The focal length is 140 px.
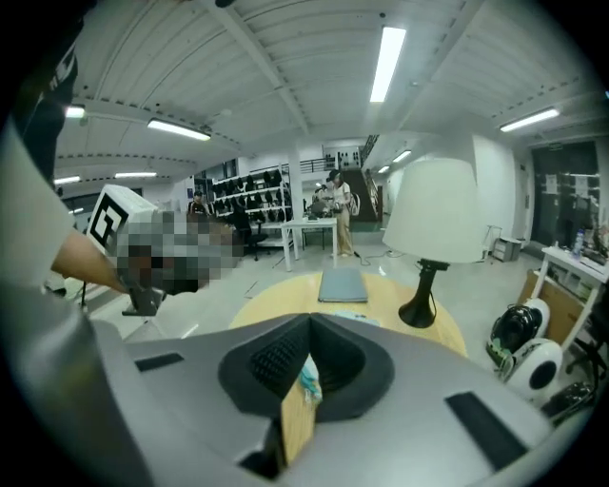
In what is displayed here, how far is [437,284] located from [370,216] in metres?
4.02

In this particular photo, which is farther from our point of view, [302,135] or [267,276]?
[302,135]

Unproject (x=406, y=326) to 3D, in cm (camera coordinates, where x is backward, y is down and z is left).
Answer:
(-28.7, 21.4, -24.1)

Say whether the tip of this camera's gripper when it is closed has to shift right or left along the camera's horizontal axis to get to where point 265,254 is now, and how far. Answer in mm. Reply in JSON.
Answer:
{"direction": "left", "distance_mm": 1017}

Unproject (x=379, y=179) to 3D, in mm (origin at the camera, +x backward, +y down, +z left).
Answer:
(-5456, -2625, -2914)

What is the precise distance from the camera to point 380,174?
538.4 centimetres

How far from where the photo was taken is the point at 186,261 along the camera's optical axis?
12.8 centimetres

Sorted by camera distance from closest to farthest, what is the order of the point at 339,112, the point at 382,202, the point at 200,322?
the point at 200,322, the point at 339,112, the point at 382,202

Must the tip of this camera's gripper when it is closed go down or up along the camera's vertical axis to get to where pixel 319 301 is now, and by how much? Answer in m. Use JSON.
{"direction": "down", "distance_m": 0.133}

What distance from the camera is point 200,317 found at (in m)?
1.25

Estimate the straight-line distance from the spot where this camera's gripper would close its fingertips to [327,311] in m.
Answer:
0.32

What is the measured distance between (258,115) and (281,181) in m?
1.45

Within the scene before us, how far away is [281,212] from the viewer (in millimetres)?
3049

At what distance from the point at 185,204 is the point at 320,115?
593.7 cm

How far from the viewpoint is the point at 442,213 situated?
184 mm

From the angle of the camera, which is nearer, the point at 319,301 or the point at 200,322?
the point at 319,301

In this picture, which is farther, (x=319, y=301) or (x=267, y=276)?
(x=267, y=276)

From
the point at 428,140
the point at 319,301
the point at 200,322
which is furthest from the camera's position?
the point at 428,140

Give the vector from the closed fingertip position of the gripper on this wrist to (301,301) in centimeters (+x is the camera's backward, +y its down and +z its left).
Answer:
(-32.7, 14.0, 2.2)

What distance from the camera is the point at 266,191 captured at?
298.3 cm

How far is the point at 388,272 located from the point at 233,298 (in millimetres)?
2183

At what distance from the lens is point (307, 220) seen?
6.948ft

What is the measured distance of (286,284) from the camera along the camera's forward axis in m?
0.54

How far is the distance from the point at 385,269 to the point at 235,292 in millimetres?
2216

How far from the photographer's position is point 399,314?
33.2 cm

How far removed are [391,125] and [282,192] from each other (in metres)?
2.97

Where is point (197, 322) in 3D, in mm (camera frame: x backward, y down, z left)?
(-1154, 860, 1185)
